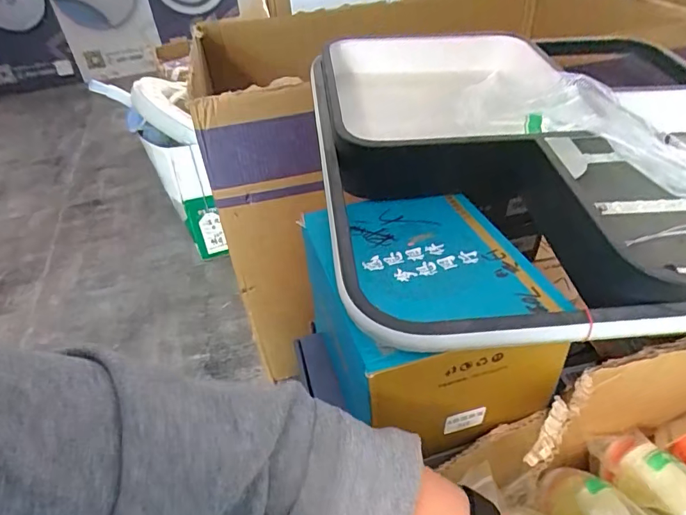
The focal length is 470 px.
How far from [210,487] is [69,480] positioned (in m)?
0.058

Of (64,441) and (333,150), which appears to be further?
(333,150)

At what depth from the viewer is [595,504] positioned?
393 mm

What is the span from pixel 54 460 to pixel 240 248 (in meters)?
0.717

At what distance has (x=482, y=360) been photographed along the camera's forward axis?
1.111 ft

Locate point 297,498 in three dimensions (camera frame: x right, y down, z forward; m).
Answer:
(-0.024, 0.127, 0.245)

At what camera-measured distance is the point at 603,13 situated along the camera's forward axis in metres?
1.274

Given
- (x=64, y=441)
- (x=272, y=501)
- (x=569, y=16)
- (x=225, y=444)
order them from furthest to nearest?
(x=569, y=16) > (x=272, y=501) > (x=225, y=444) > (x=64, y=441)

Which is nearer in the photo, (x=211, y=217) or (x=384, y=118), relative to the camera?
(x=384, y=118)

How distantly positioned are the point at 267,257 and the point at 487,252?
1.850ft

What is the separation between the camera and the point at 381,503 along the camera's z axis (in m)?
0.245

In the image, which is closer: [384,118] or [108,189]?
[384,118]

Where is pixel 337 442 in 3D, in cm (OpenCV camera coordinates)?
(-0.3, 10.1, 25.5)

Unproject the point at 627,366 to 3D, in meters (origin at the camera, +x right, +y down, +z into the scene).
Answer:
(0.240, 0.092, 0.394)

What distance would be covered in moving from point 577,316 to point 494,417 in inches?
5.11

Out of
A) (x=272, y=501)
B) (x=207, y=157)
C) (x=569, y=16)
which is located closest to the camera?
(x=272, y=501)

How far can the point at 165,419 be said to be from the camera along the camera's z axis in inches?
8.50

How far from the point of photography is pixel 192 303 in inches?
55.00

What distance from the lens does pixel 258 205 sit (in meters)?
0.822

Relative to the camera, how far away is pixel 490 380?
1.181 ft

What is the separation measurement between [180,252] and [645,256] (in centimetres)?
147.2

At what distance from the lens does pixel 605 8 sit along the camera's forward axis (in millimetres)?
1268

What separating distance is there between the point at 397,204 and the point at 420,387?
0.198 metres
